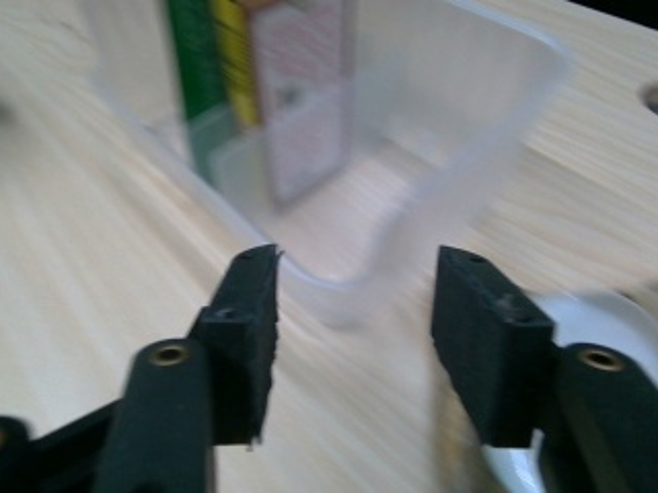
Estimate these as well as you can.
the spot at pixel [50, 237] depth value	10 inches.
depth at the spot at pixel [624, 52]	14 inches.
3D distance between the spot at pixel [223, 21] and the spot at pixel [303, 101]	2 inches.
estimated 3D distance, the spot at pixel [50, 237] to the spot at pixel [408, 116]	9 inches.
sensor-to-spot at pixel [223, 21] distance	7 inches.
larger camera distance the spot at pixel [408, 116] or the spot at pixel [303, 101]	The spot at pixel [408, 116].
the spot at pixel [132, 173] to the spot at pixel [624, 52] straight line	15 inches.
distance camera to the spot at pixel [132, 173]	11 inches.
